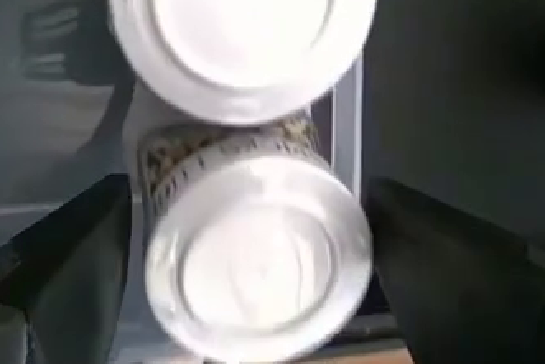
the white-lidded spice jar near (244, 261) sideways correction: left by 3 millimeters
